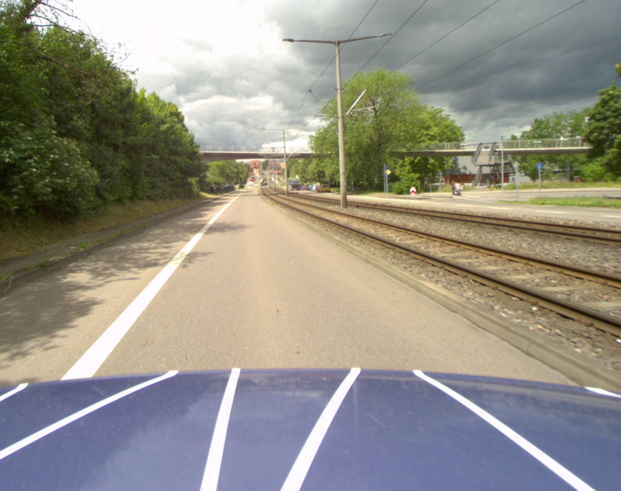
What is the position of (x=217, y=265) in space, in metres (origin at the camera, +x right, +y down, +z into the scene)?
(-2.06, 0.44, 7.62)

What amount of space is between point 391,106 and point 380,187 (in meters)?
11.4

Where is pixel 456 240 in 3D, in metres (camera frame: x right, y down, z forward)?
(3.72, -0.23, 10.55)

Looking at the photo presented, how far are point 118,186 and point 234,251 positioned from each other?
1131 cm

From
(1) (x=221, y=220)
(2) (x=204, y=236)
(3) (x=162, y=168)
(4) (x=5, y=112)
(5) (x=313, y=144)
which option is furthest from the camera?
(5) (x=313, y=144)

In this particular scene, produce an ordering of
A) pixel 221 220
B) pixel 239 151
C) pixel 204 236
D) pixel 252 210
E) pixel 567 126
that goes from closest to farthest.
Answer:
1. pixel 204 236
2. pixel 221 220
3. pixel 252 210
4. pixel 239 151
5. pixel 567 126

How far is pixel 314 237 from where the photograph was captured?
1139 cm

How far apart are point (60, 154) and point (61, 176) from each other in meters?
0.73

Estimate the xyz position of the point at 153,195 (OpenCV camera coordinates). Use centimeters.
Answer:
(-1134, -350, 2356)

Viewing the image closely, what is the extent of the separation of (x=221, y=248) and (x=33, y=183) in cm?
514

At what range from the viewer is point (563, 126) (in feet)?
231

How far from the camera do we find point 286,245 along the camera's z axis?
395 inches

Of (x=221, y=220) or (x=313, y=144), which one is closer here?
(x=221, y=220)

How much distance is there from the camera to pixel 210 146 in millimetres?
58025

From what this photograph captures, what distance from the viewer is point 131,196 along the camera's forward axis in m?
18.0

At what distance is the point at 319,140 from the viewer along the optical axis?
50319mm

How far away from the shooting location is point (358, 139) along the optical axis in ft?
159

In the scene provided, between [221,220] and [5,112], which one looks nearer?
[5,112]

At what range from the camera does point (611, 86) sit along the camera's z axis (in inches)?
1113

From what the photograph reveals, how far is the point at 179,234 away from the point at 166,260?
4.75 m

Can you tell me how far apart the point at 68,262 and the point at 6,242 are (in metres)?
2.56

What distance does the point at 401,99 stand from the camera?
46.8 m

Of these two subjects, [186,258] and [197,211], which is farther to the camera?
[197,211]
